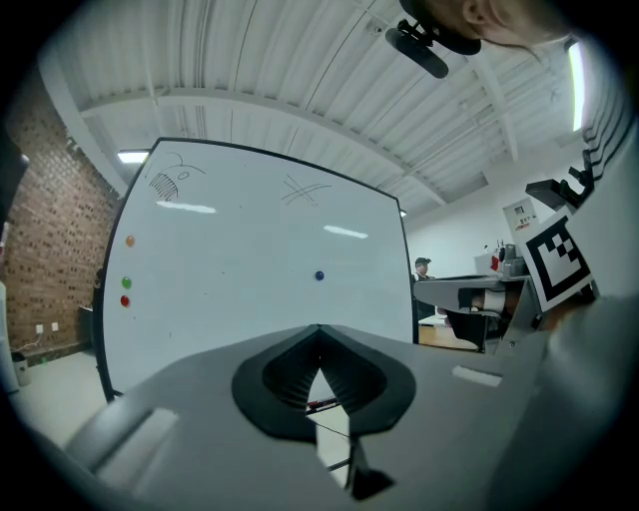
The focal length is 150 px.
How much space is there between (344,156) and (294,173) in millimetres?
1928

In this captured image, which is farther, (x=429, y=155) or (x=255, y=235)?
(x=429, y=155)

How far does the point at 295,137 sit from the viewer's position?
5.458ft

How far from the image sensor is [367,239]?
624 mm

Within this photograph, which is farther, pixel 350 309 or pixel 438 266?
pixel 438 266

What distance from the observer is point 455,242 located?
2610 mm

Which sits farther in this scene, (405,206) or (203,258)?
(405,206)

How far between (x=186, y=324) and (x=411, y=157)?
115.69 inches

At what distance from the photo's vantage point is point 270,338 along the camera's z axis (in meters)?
0.085

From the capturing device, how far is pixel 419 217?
341.8 centimetres

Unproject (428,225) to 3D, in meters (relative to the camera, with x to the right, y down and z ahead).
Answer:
(2.661, -0.720, 3.195)

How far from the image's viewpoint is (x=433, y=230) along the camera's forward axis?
3080mm

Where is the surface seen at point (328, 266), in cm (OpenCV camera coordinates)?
(3.0, 4.3, 50.9)

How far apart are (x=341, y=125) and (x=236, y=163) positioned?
1762 mm

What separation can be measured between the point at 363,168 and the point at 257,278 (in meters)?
2.535

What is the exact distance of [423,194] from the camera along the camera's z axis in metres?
2.685

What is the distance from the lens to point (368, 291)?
1.833 feet
